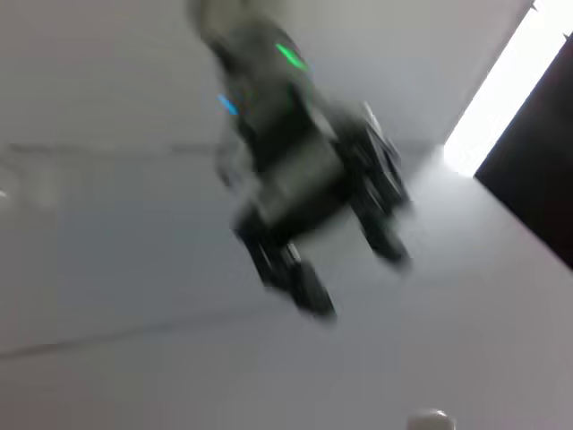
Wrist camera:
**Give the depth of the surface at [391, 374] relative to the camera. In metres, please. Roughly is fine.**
About 0.71 m

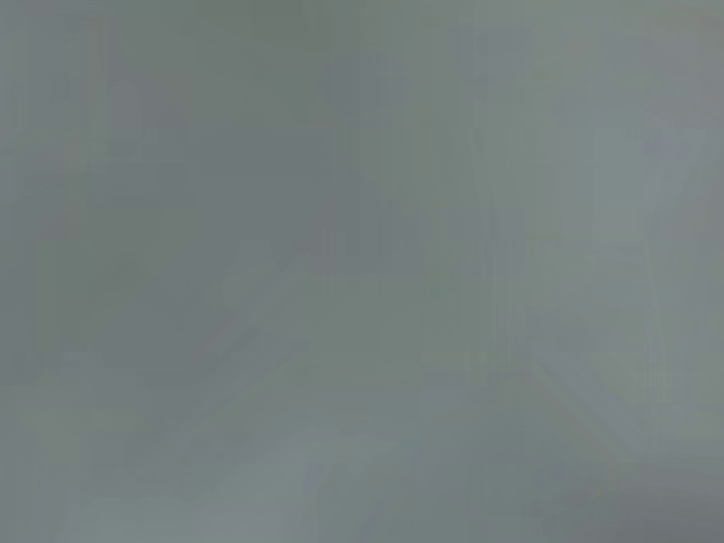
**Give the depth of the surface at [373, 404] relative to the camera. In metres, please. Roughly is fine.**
About 0.21 m

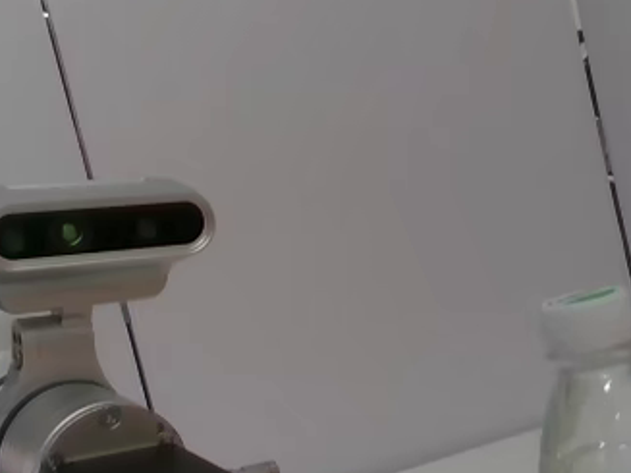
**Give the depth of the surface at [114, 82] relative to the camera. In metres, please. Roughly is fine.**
About 0.85 m

